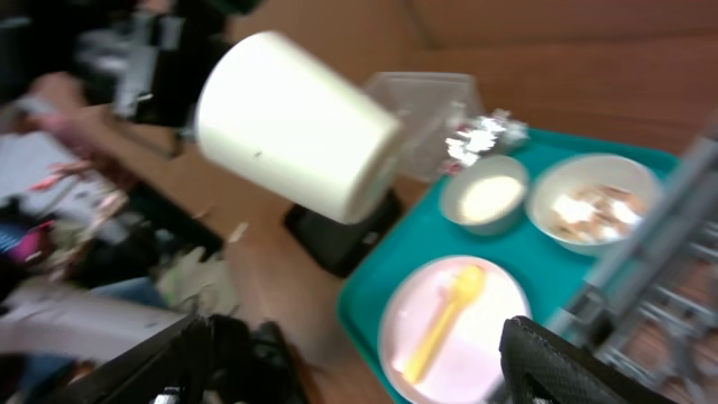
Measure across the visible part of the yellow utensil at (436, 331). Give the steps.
True size ≈ 16.1 cm
Endpoints: (405, 378), (480, 267)
Size in pixels = √((480 - 405)² + (378 - 267)²) = 134 px
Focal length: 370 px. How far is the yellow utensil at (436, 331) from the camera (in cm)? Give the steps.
Depth = focal length · true size / size in pixels = 370 · 16.1 / 134 = 44.5 cm
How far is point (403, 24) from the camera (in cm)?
104.3
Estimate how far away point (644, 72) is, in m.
0.521
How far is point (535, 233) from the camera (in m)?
0.455
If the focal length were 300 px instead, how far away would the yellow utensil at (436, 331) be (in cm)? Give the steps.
Depth = focal length · true size / size in pixels = 300 · 16.1 / 134 = 36.0 cm
